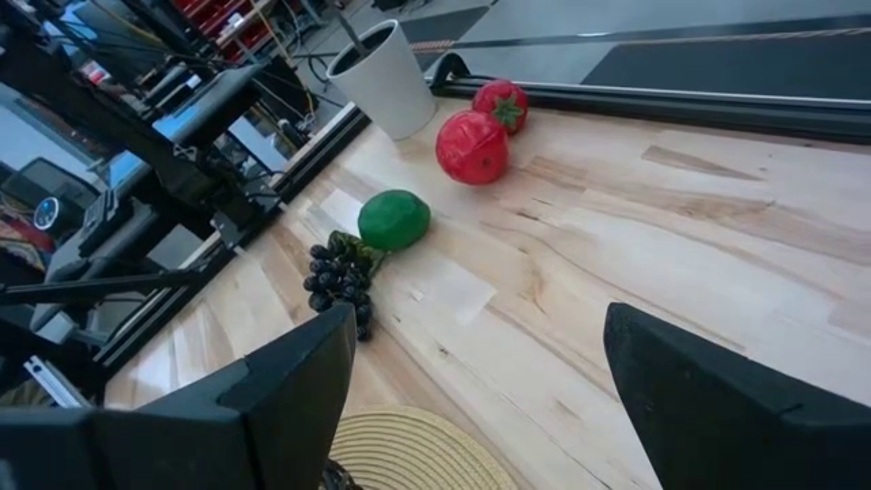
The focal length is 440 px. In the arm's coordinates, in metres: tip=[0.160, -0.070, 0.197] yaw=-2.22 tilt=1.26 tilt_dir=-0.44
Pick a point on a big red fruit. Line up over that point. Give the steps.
Big red fruit: at (472, 138)
Where the gripper would land: below the image
Error right in the image ≈ -0.055 m
Error up in the image ≈ 0.359 m
Image right, in the arm's axes = (cos(yaw), sin(yaw)) = (cos(-2.22), sin(-2.22)) = (-0.605, -0.797)
Image up, in the arm's axes = (-sin(yaw), cos(yaw)) = (0.797, -0.605)
Move = error right × image right + error up × image up = -0.055 × (-0.605, -0.797) + 0.359 × (0.797, -0.605) = (0.319, -0.173) m
Target = tip + move = (0.160, -0.070) + (0.319, -0.173) = (0.479, -0.243) m
Distance to move = √(0.319² + (-0.173)²) = 0.363 m
Already lined up (within 0.02 m)? 0.363 ≥ 0.02, so no
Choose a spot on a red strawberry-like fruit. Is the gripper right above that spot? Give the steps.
Red strawberry-like fruit: at (500, 100)
Where the gripper would land: below the image
Error right in the image ≈ -0.019 m
Error up in the image ≈ 0.427 m
Image right, in the arm's axes = (cos(yaw), sin(yaw)) = (cos(-2.22), sin(-2.22)) = (-0.605, -0.797)
Image up, in the arm's axes = (-sin(yaw), cos(yaw)) = (0.797, -0.605)
Move = error right × image right + error up × image up = -0.019 × (-0.605, -0.797) + 0.427 × (0.797, -0.605) = (0.352, -0.243) m
Target = tip + move = (0.160, -0.070) + (0.352, -0.243) = (0.512, -0.313) m
Distance to move = √(0.352² + (-0.243)²) = 0.428 m
Lined up (within 0.02 m)? 0.428 ≥ 0.02, so no
